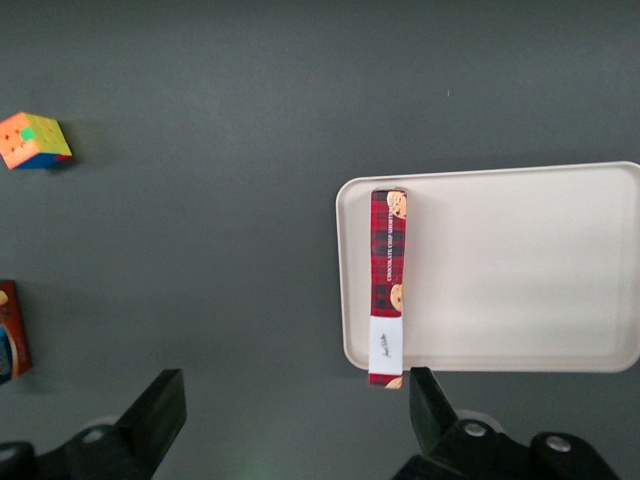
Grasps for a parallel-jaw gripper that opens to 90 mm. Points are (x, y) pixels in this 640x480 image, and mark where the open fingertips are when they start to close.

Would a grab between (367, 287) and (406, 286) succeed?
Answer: Yes

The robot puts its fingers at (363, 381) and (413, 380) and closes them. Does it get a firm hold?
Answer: No

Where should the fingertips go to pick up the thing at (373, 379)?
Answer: [[362, 287], [410, 288]]

